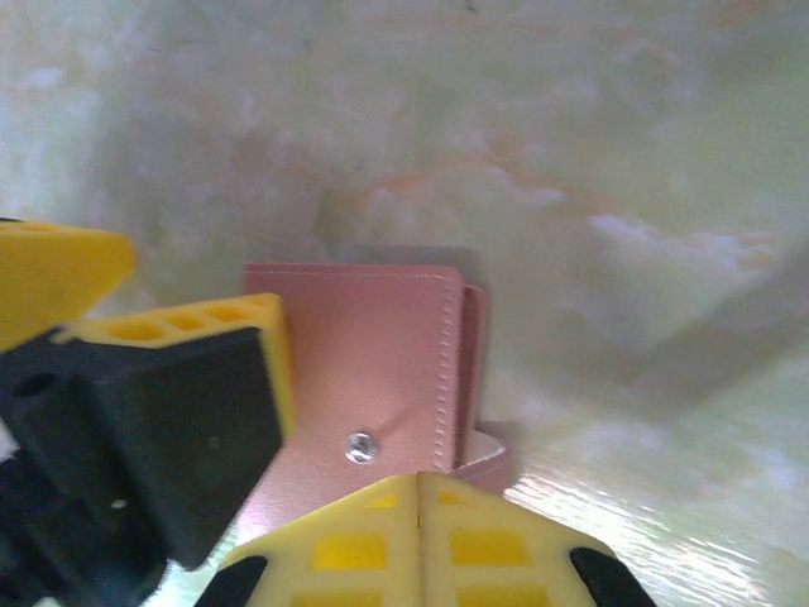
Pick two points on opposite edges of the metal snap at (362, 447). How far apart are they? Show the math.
Real span ≈ 1.0 cm
Opposite edges: (360, 463), (364, 433)
Span in pixels = √((364 − 360)² + (463 − 433)²) = 30 px
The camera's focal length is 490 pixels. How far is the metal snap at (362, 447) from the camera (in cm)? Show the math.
Depth = focal length × real span / span in pixels = 490 × 1.0 / 30 = 16.3 cm
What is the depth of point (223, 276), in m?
0.18
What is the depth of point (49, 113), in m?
0.20
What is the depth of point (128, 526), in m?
0.10
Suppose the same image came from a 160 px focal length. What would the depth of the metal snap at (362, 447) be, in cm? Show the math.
Depth = focal length × real span / span in pixels = 160 × 1.0 / 30 = 5.3 cm
